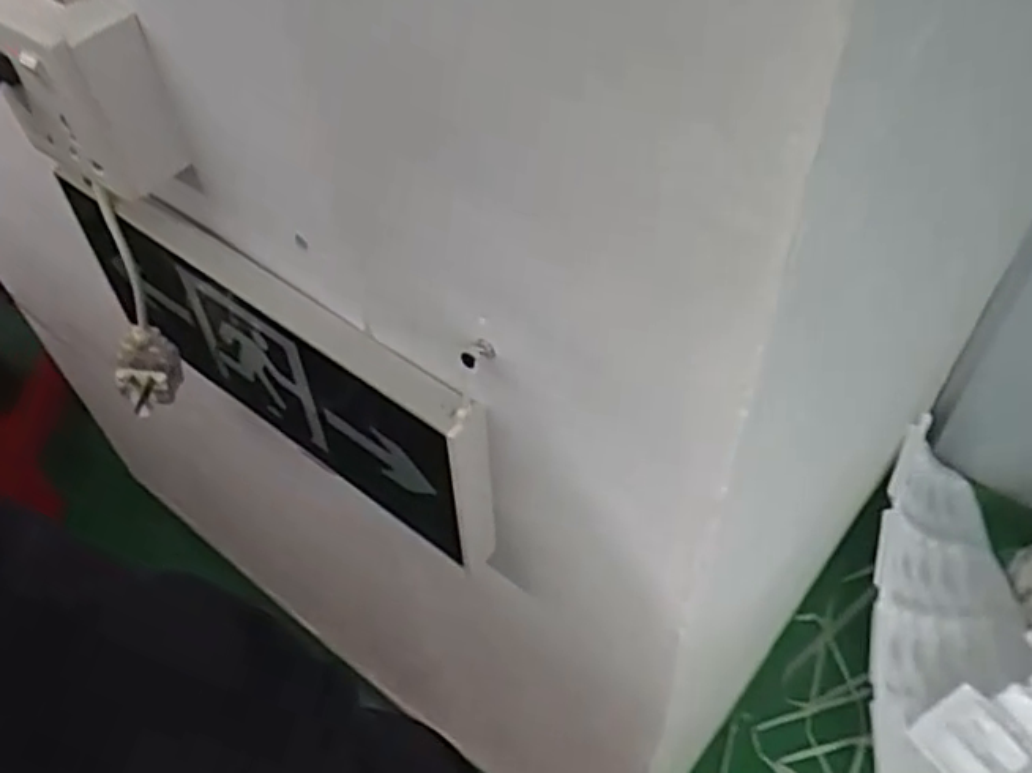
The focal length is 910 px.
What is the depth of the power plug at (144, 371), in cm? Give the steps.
Opposite edges: (146, 326), (146, 416)
Physical span ~ 5.7 cm
Span in pixels = 416 - 326 = 90 px
Distance from the camera = focal length * physical span / span in pixels = 910 * 5.7 / 90 = 57.6 cm
